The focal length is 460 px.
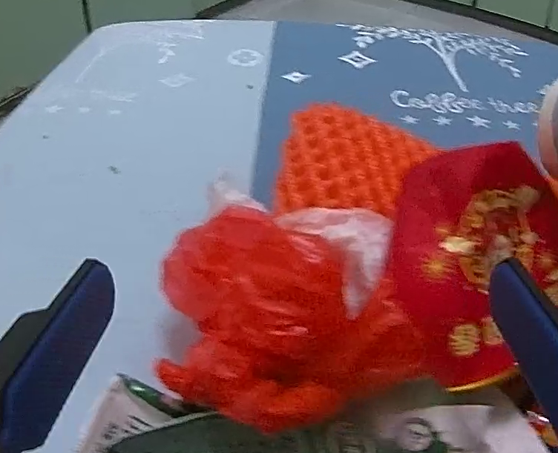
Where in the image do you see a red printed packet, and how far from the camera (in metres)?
(478, 269), 0.137 metres

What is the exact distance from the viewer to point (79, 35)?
1.35 metres

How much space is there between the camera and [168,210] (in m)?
0.26

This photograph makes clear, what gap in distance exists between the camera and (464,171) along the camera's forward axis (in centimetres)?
14.4

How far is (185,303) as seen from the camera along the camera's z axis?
0.15 metres

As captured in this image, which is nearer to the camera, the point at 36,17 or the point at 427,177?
the point at 427,177

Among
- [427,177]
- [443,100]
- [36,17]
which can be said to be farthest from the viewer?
[36,17]

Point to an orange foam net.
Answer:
(345, 165)

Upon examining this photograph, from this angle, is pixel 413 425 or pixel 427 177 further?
pixel 427 177

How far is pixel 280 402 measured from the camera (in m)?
0.10

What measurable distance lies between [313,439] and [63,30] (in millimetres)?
1542

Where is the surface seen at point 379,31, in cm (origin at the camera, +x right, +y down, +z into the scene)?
(10.5, -20.1, 43.5)

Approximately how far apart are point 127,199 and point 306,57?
22.5 cm

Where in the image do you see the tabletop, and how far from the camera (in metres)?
(63, 187), 0.276 metres

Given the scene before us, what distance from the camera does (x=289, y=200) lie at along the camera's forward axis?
0.613 feet

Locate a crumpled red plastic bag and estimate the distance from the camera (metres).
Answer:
(271, 321), 0.116 metres

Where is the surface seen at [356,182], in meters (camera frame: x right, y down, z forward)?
(0.032, -0.018, 0.184)

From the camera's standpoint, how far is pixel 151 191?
10.78 inches

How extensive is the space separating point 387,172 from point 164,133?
0.19 metres

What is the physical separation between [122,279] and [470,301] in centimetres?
16.7

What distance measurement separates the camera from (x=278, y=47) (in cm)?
41.2
